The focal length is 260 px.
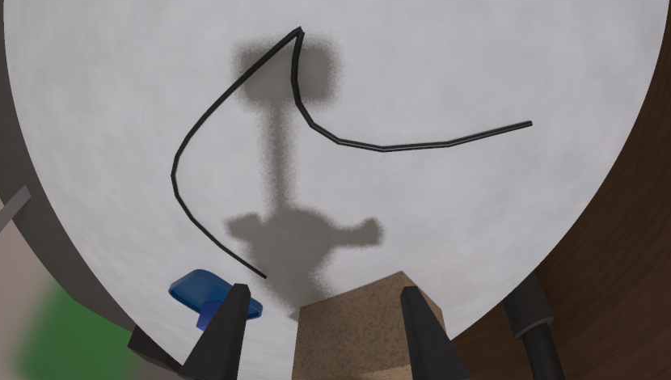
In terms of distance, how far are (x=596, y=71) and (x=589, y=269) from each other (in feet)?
1.36

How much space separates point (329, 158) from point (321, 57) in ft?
0.21

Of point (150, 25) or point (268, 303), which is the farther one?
point (268, 303)

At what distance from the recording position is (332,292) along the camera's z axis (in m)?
0.26

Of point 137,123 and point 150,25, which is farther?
point 137,123

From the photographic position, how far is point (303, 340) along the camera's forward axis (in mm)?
244

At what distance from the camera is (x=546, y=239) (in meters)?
0.21

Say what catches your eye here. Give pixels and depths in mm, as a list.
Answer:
- tray (206, 292): 278 mm
- box (356, 335): 211 mm

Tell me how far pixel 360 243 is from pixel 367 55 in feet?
0.48

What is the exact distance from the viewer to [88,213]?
8.40 inches

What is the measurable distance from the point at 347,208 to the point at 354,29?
12.1 centimetres

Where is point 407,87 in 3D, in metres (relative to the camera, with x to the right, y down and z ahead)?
(0.041, -0.057, 0.134)

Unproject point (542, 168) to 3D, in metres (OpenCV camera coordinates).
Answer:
(0.164, -0.017, 0.159)

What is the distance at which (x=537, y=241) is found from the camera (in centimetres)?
21.1

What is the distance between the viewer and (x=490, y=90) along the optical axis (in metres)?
0.13

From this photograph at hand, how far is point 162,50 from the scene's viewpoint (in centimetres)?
11.9

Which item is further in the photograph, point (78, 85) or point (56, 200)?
point (56, 200)

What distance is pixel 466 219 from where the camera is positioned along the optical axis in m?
0.19
